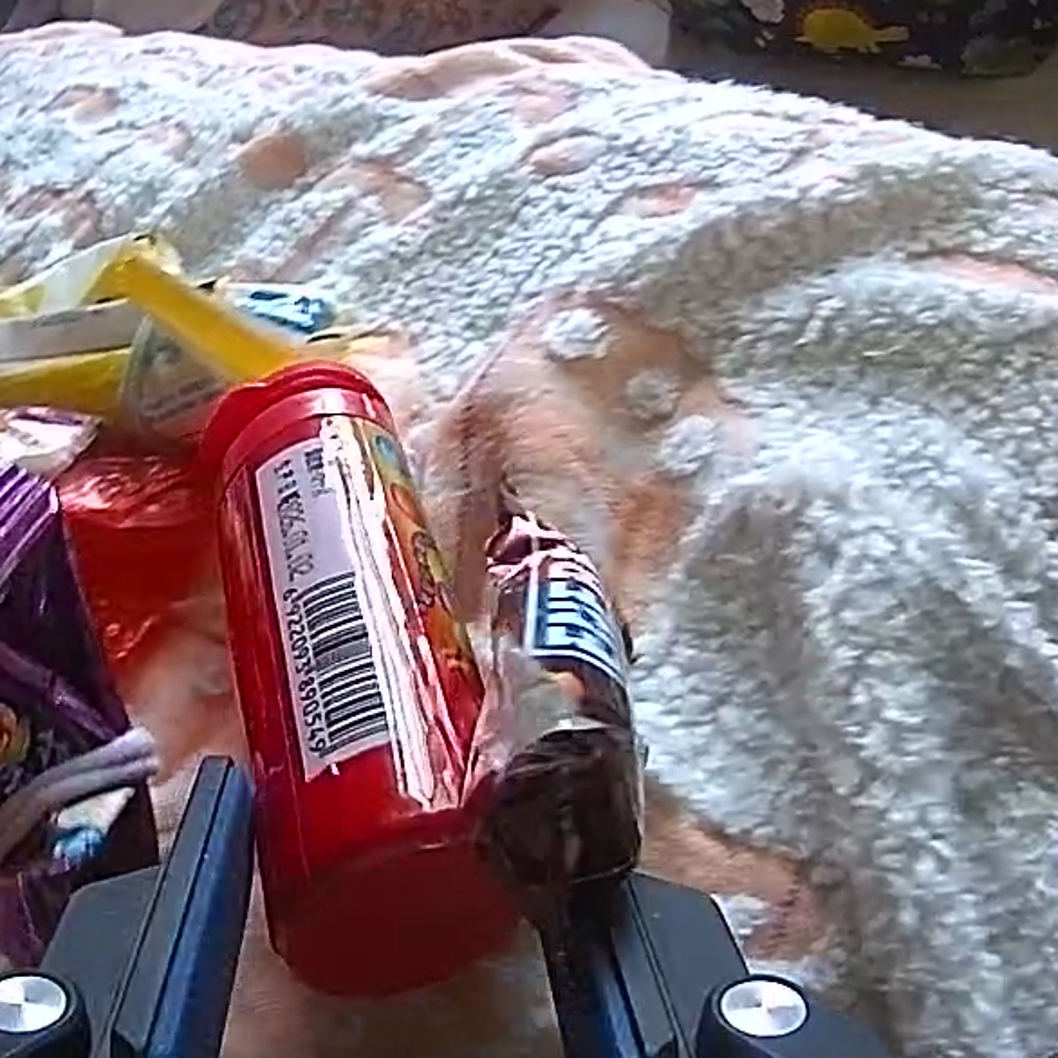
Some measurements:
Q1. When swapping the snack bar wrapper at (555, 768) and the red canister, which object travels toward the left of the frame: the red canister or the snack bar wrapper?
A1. the snack bar wrapper

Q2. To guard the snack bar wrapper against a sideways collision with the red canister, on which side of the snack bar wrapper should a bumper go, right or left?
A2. left

